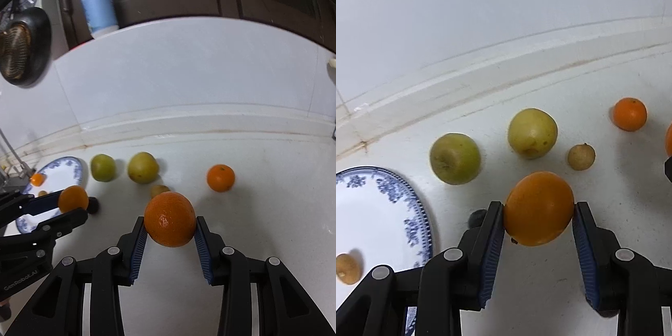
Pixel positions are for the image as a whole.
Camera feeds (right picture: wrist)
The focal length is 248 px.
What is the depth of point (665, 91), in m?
0.335
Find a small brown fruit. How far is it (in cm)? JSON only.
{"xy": [347, 268], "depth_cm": 14.5}
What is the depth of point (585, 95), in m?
0.326
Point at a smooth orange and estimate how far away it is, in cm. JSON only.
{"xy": [539, 207], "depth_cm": 10.8}
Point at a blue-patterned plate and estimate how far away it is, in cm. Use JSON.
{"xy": [379, 206], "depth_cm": 20.5}
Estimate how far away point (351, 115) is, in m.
0.248
